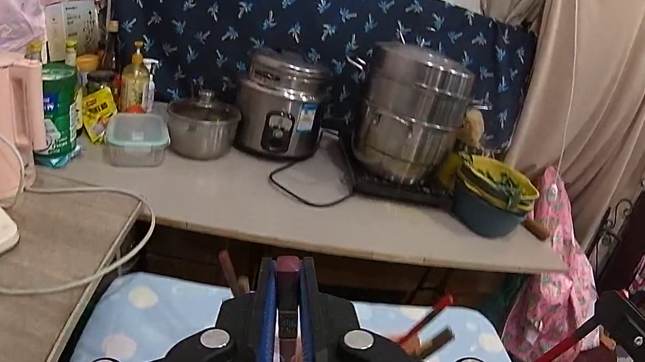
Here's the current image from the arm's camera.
[request] Tell me how wide the small pot seen at 202,126 is. No need to be exact. Write numbers in words.
[reply] Seventeen centimetres
[request] Quick check: how far is the steel steamer pot seen at 416,96 from the rice cooker seen at 281,93? No need to be exact. Write numbers in words.
[reply] Thirty-two centimetres
[request] The pink kettle seen at 10,80 vs the rice cooker seen at 281,93, which is nearer the lens?
[reply] The pink kettle
[request] What's the spatial distance between the blue dotted cloth seen at 138,311 and the small pot seen at 202,126? No need to be exact. Write numbers in words.
[reply] Forty-seven centimetres
[request] Quick one: the small pot seen at 202,126 or the blue dotted cloth seen at 138,311, which is farther out from the camera?
[reply] The small pot
